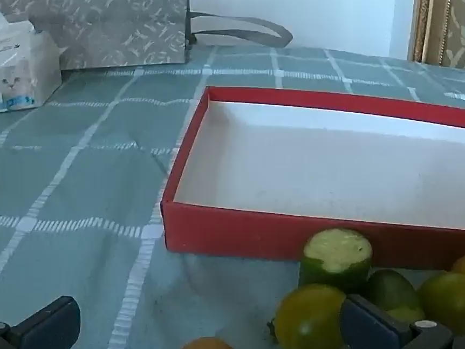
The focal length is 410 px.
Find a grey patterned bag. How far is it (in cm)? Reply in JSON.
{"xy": [102, 20], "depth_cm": 47.9}
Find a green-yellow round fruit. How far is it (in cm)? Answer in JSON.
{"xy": [306, 322], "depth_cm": 15.5}
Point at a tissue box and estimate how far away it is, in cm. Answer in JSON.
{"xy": [15, 72], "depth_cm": 38.1}
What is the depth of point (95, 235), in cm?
23.8
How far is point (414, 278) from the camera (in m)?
0.20
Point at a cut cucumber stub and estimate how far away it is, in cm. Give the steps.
Location: (336, 257)
Edges: (302, 253), (370, 265)
Apparent size = √((370 - 302)² + (265 - 253)²) = 69 px
Real size ≈ 3.2 cm
Distance = focal length × real size / apparent size = 410 × 3.2 / 69 = 19.0 cm
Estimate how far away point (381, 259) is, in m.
0.21
